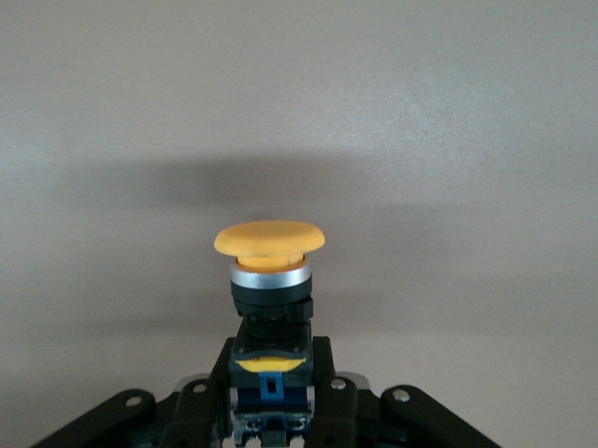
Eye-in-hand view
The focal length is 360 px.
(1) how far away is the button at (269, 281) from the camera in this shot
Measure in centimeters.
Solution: 12.6 centimetres
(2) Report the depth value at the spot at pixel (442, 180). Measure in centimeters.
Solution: 19.8 centimetres
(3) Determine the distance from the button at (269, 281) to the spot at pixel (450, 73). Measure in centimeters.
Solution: 14.6 centimetres
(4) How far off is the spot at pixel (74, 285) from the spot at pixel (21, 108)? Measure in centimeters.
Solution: 10.6 centimetres
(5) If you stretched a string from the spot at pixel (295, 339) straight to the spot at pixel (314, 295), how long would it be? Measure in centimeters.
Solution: 8.7 centimetres
